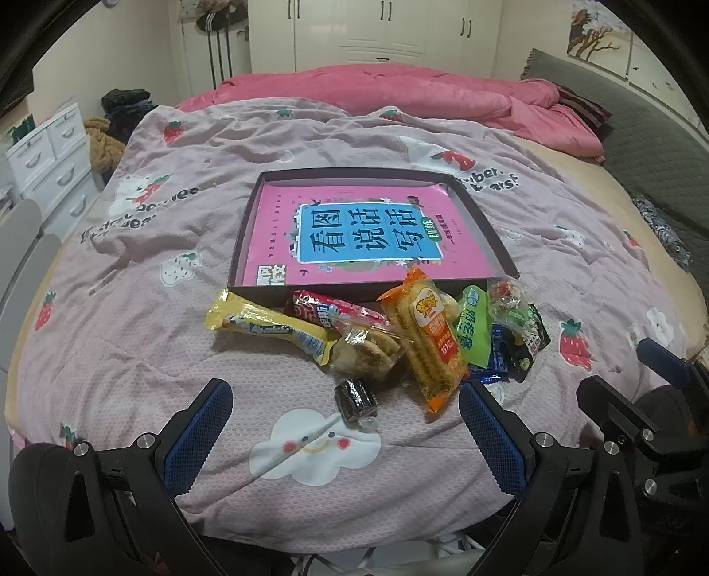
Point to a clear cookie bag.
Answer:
(363, 352)

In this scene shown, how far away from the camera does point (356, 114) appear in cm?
60.7

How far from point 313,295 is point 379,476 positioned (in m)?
0.157

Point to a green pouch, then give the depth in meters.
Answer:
(474, 327), 0.224 meters

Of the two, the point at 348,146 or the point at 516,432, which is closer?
the point at 516,432

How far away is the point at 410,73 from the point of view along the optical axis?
1021 mm

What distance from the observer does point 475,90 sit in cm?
70.8

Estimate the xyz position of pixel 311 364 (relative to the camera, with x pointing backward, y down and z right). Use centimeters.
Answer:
(-22.8, 5.2, -3.2)

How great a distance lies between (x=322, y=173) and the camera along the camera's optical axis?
0.373 metres

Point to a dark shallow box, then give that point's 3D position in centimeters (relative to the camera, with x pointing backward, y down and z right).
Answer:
[492, 241], at (-30.6, -7.9, 18.2)

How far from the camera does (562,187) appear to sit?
437 millimetres

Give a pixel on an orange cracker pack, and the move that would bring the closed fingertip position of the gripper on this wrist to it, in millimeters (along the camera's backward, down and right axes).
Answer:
[427, 343], offset (-57, -6, 56)

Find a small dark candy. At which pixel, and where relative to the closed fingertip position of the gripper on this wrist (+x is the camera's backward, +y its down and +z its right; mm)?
(355, 399), offset (-64, 37, 5)

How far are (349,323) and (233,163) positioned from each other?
1.259ft

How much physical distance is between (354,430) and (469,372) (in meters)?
0.109

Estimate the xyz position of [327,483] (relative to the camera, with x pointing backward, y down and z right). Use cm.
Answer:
(-17.1, 13.4, -1.6)

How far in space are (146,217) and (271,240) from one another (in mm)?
213

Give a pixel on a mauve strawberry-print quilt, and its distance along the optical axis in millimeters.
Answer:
(133, 274), 268 millimeters

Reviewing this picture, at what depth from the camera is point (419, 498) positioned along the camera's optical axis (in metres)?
0.168

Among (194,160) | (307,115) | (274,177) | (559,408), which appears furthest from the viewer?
(307,115)

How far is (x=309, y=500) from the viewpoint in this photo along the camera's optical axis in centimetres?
16.3

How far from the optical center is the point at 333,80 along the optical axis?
627 mm

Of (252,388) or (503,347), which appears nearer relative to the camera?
(252,388)
